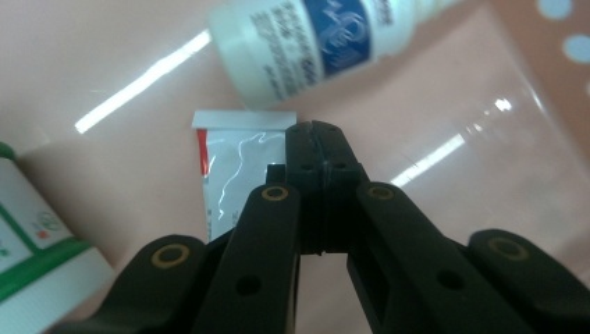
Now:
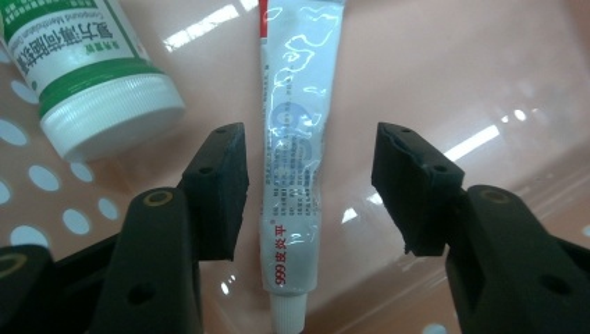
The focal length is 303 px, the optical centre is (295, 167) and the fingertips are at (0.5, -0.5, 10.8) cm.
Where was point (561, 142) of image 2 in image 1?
[557, 236]
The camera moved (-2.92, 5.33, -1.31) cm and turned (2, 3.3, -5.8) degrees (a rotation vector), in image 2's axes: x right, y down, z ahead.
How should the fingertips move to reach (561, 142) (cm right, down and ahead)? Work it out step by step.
Match in image 1: (557, 236)
Lens distortion: small
With the camera's turn undone = (557, 236) rotated by (-2, -3.3, 5.8) degrees = (522, 268)
Parallax in y = 268 - 142 = 126 px
Pixels from centre = 268 - 167 = 101 px
Depth = (focal length * move down - pixels from centre * move ahead) / parallax = (303 * 5.33 - 101 * (-1.31)) / 126 = (1614.99 - (-132.31)) / 126 = 1747.3 / 126 = 13.9 cm
Right of the camera ≈ 12.4 cm
Down from the camera ≈ -1.1 cm
From the fingertips = (right, down, depth) - fingertips = (12.4, -1.1, 13.9) - (0.5, -0.5, 10.8) = (11.9, -0.6, 3.1) cm
Between the fingers? no
